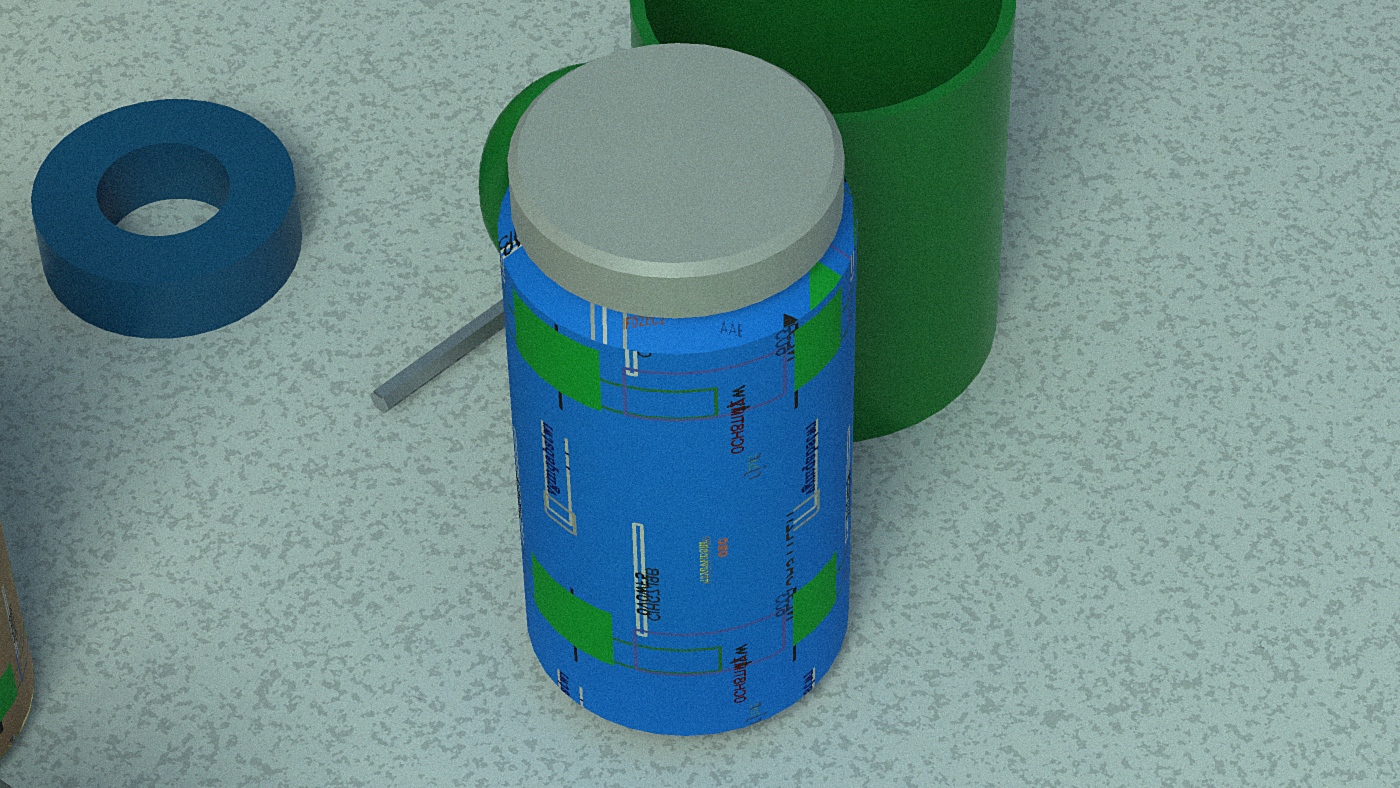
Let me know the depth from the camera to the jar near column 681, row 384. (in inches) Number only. 29.4
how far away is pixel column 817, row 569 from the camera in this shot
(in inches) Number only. 31.8
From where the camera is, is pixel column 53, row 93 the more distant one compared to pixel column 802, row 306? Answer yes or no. Yes.
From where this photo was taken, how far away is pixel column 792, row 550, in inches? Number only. 31.3
